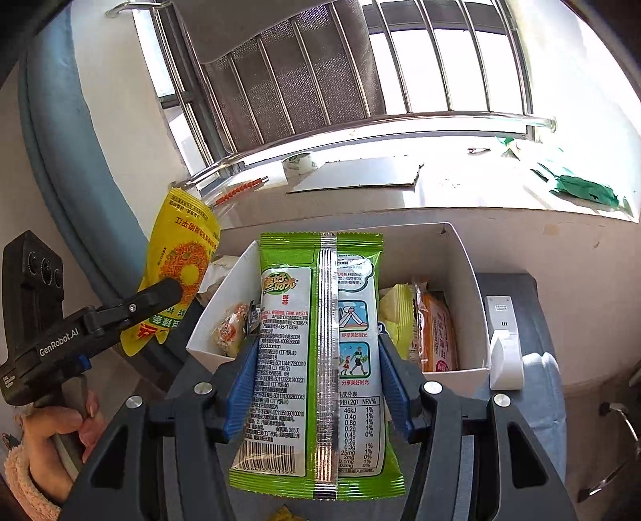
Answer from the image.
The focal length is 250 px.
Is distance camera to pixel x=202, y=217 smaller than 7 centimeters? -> No
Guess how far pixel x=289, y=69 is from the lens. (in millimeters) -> Looks like 560 millimeters.
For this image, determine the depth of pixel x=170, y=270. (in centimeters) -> Maybe 15.1 centimeters.
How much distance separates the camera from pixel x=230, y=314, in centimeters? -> 30.7 centimeters.
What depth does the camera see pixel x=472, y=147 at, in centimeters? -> Roughly 48.2 centimeters from the viewpoint.
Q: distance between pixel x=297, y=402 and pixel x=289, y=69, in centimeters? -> Best guess: 84.2 centimeters.
